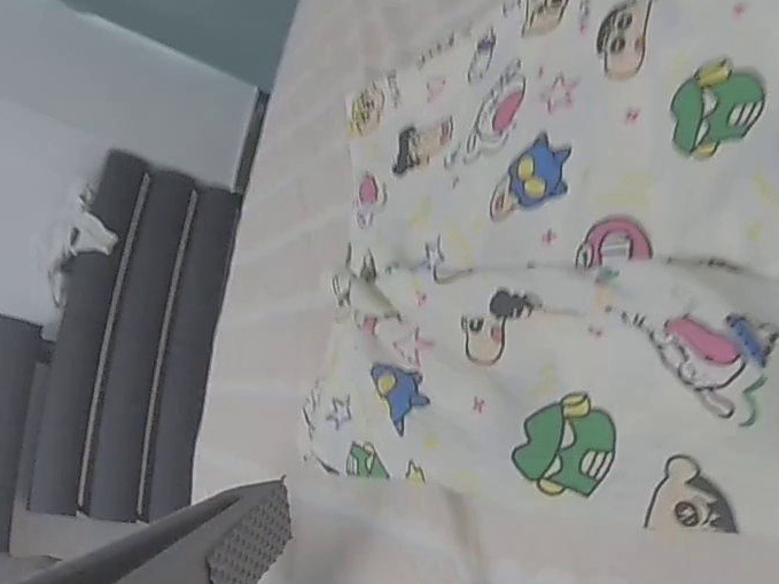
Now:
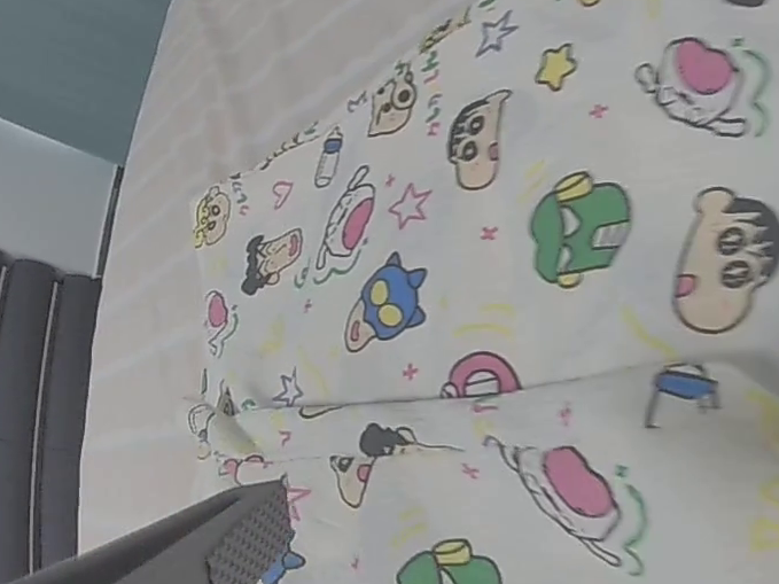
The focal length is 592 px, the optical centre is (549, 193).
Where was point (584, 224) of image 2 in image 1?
[721, 104]
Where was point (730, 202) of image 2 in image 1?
out of view
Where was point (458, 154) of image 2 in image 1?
[606, 48]
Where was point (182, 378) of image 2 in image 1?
[328, 251]
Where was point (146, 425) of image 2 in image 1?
[285, 301]
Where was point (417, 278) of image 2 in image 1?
[562, 154]
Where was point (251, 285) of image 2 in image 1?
[402, 167]
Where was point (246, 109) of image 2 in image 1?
[400, 20]
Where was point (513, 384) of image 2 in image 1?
[643, 248]
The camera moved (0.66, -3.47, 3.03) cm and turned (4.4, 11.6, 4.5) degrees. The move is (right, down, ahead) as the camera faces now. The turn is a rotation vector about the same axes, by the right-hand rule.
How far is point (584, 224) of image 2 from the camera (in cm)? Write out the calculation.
Match in image 1: (721, 104)
Lens distortion: small
With the camera's turn undone = (721, 104) rotated by (-4.4, -11.6, -4.5) degrees = (590, 144)
Shift in y = 144 − 224 = -80 px
Pixels from centre = 144 − 193 = -49 px
Depth = (focal length × move down − pixels from centre × move ahead) ÷ shift = (592 × (-3.47) − (-49) × 3.03) ÷ (-80) = (-2054.24 − (-148.47)) ÷ (-80) = -1905.77 ÷ (-80) = 23.8 cm
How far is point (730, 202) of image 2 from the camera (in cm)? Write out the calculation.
Match in image 1: out of view, so can't triangulate
Depth by eye ≈ 20.7 cm
